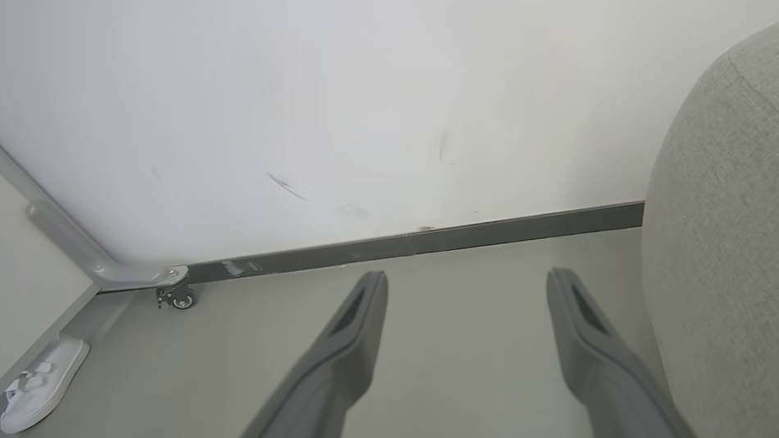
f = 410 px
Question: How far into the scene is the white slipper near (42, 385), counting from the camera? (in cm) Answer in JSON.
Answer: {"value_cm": 64.2}

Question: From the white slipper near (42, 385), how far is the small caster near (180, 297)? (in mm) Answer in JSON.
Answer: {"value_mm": 246}

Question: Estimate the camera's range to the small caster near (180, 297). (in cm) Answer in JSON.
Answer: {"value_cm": 73.1}

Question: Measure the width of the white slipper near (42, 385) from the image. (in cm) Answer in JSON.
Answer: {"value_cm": 7.3}

